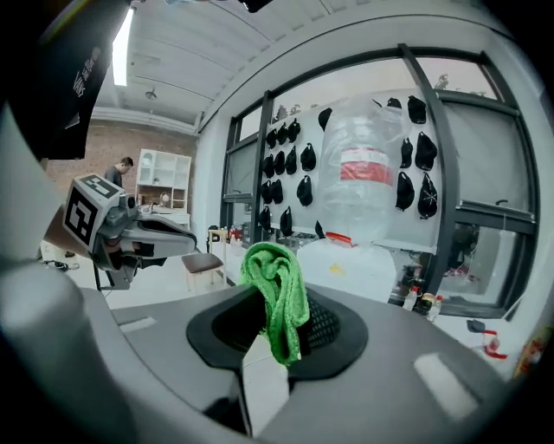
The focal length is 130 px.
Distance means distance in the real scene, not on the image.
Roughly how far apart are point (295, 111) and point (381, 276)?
1.679 metres

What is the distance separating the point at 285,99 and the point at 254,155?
0.853 m

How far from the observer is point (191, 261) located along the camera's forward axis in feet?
3.548

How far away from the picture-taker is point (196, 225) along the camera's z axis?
7.657 feet

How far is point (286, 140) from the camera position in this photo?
4.230 feet

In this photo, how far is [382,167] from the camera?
0.300m

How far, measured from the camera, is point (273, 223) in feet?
4.735

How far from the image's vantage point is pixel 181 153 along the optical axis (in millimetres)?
2317

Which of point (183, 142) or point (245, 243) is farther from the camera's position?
point (183, 142)

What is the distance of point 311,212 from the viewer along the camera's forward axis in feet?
3.759

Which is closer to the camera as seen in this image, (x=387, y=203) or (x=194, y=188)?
(x=387, y=203)

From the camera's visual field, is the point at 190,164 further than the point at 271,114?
Yes

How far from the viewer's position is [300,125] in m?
1.171

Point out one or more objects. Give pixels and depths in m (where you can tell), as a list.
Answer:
- cloth [278,291]
- dispenser [355,265]: 0.308 m

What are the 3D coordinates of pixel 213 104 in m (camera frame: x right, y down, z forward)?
(-1.233, -2.171, 1.836)

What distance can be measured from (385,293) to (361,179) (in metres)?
0.312

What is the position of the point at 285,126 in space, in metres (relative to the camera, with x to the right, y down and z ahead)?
(0.075, -1.054, 1.293)

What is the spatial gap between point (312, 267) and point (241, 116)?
2.616 metres
